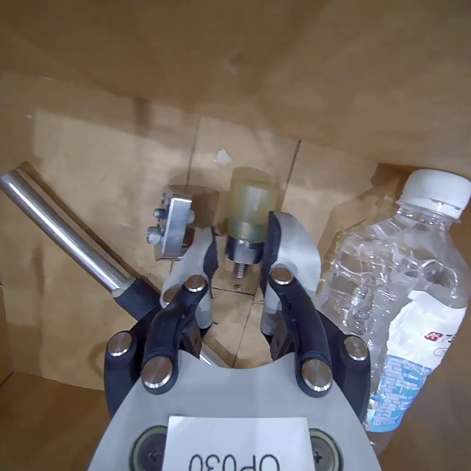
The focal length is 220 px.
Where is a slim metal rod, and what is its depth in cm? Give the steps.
Location: (17, 185)
Opposite edges: (5, 173), (123, 288)
Span in pixels = √((123 - 5)² + (288 - 173)²) = 165 px
Actual span ≈ 8.6 cm
Depth = focal length · actual span / span in pixels = 220 · 8.6 / 165 = 11.5 cm
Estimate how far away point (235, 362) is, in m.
0.173
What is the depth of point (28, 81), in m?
0.109
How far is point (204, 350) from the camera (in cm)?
15.3
